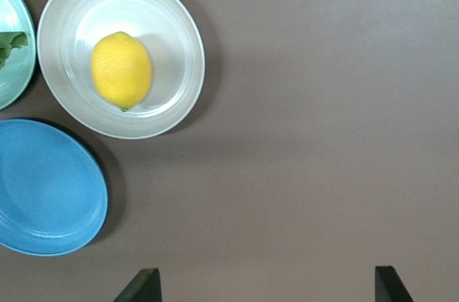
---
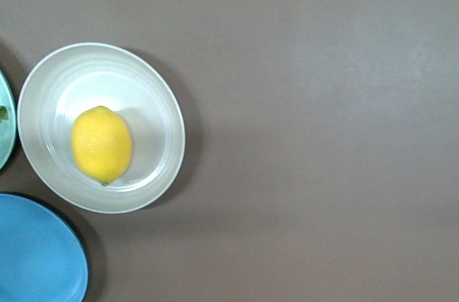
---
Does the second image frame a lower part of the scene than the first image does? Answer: No
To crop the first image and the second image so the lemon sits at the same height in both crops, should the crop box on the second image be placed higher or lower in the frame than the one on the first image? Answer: Lower
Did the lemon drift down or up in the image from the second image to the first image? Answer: Up
